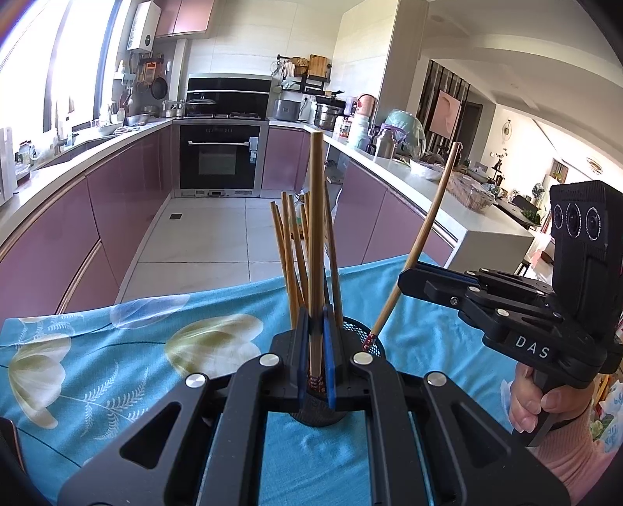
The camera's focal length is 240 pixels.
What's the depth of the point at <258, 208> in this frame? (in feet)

7.2 ft

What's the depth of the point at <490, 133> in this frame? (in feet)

10.6 ft

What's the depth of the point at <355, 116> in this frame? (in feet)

5.0 ft

